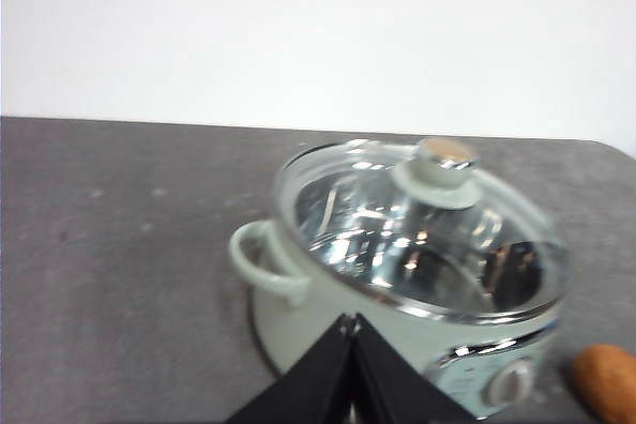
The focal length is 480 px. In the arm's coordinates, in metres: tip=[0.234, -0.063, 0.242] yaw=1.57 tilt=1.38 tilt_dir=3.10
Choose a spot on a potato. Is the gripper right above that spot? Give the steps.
Potato: at (625, 390)
Spot straight below the gripper: below the picture
Gap right in the picture ≈ 0.272 m
Gap up in the picture ≈ 0.180 m
Picture right, in the arm's axes = (cos(yaw), sin(yaw)) = (cos(1.57), sin(1.57)) = (0.001, 1.000)
Picture up, in the arm's axes = (-sin(yaw), cos(yaw)) = (-1.000, 0.001)
Move = gap right × picture right + gap up × picture up = 0.272 × (0.001, 1.000) + 0.180 × (-1.000, 0.001) = (-0.180, 0.272) m
Goal = tip + move = (0.234, -0.063) + (-0.180, 0.272) = (0.054, 0.209) m
Length of the move = √((-0.180)² + 0.272²) = 0.326 m
Lined up (within 0.02 m)? 0.326 ≥ 0.02, so no
